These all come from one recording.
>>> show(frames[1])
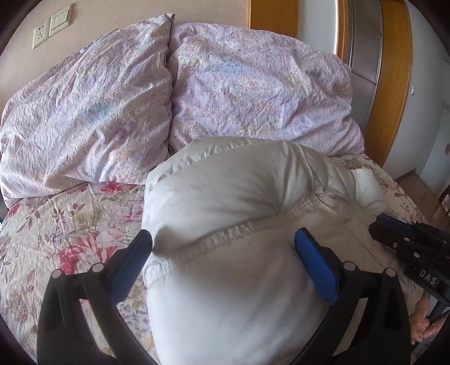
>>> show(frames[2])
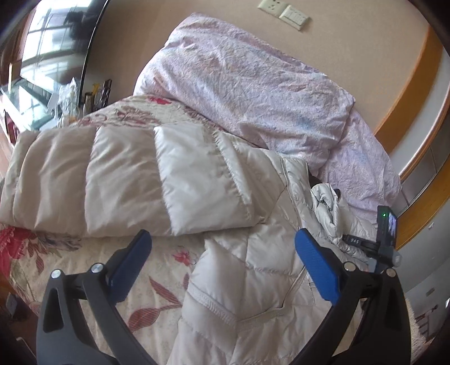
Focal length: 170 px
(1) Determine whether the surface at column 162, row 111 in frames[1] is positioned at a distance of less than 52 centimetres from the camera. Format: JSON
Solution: {"estimate": true}
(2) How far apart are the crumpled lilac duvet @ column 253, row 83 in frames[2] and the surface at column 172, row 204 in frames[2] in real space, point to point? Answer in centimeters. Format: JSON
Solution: {"estimate_cm": 41.8}
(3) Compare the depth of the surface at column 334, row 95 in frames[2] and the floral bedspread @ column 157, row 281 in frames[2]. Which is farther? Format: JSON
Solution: {"estimate": "surface at column 334, row 95 in frames[2]"}
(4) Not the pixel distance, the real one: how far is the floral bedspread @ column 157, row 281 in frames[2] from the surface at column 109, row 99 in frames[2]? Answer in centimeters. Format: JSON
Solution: {"estimate_cm": 88.9}
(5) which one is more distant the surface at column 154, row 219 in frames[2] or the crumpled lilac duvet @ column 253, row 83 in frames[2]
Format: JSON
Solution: {"estimate": "crumpled lilac duvet @ column 253, row 83 in frames[2]"}
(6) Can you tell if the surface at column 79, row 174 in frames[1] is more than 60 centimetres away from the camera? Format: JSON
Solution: {"estimate": false}
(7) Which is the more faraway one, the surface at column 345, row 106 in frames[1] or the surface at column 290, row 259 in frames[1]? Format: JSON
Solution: {"estimate": "surface at column 345, row 106 in frames[1]"}
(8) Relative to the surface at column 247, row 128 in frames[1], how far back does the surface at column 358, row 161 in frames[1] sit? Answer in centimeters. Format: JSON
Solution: {"estimate_cm": 7.8}
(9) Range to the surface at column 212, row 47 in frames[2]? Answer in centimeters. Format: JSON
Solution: {"estimate_cm": 38.9}
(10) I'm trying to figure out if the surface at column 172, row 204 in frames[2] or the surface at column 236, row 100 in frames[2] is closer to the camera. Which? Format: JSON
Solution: {"estimate": "surface at column 172, row 204 in frames[2]"}
